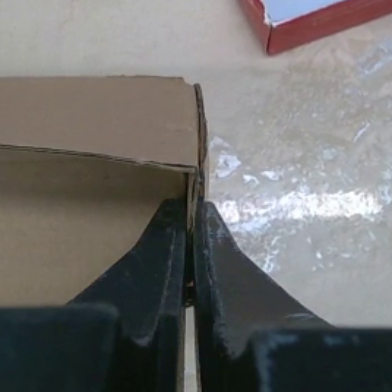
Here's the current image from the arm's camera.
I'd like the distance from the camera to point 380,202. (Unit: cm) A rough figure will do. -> 34 cm
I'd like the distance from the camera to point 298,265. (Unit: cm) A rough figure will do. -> 33 cm
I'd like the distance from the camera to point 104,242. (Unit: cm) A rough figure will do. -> 15 cm
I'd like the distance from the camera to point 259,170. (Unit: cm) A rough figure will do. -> 34 cm
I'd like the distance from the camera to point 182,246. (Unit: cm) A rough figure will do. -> 11 cm
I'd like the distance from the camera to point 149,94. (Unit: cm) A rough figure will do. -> 16 cm
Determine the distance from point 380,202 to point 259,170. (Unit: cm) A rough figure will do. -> 7 cm
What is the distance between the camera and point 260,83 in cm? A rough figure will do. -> 35 cm
